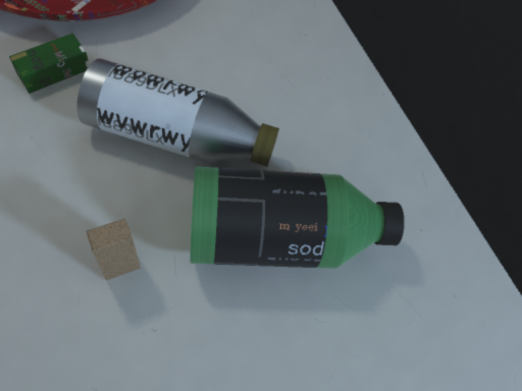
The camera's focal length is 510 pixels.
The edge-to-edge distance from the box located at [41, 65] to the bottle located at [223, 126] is 1 inch.
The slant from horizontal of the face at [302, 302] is 0 degrees.
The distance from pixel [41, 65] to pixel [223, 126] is 6 inches.
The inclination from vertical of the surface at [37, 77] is 1 degree.
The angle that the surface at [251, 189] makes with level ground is 7 degrees.
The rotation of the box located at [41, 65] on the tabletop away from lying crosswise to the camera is 35 degrees.
